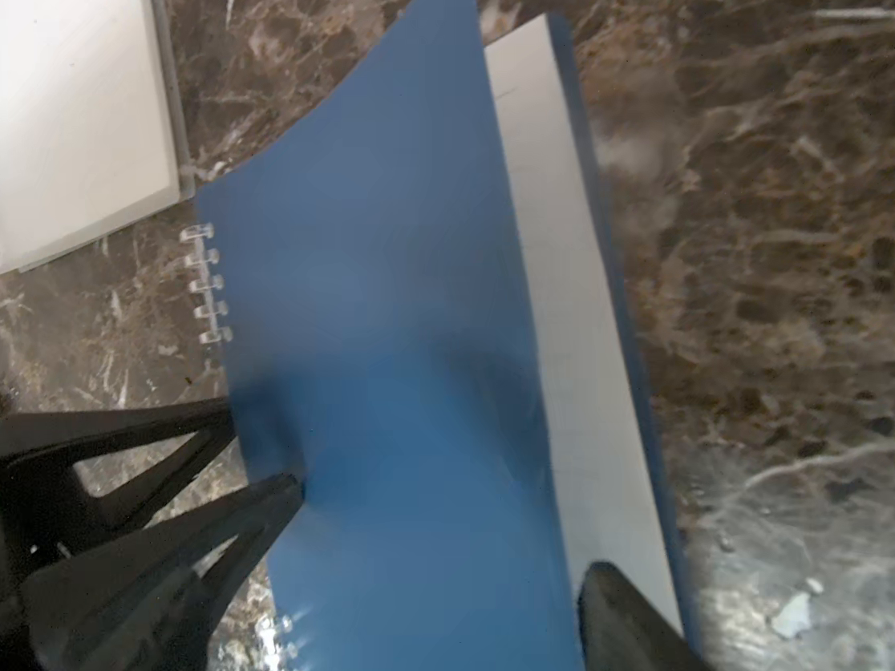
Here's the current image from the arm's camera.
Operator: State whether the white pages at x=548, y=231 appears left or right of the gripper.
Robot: Going by the photo, right.
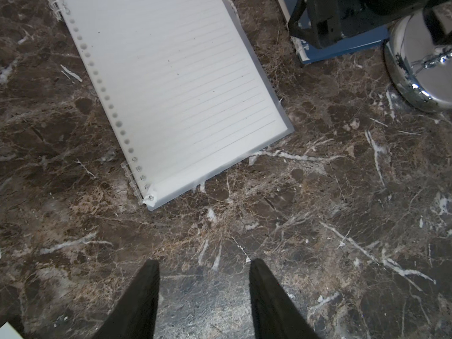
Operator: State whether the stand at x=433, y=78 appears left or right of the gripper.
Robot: Going by the photo, right.
